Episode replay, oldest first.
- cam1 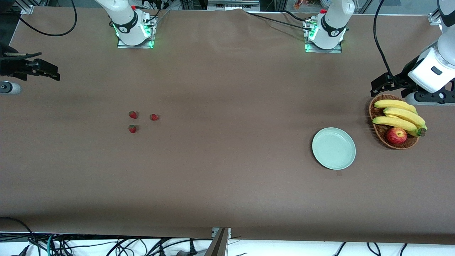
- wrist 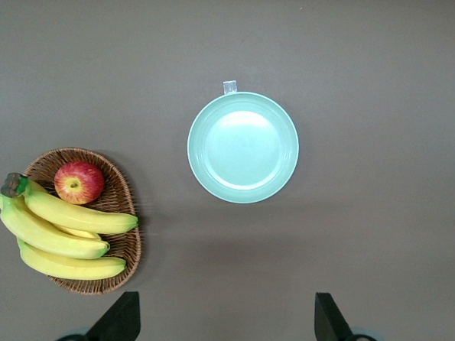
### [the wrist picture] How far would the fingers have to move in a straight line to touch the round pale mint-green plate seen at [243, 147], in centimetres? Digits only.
40.3

